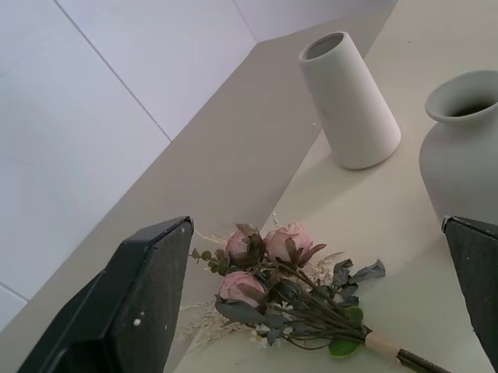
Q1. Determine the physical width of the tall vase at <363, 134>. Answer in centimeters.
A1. Around 7 centimeters across.

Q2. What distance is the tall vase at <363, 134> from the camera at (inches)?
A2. Close to 16 inches.

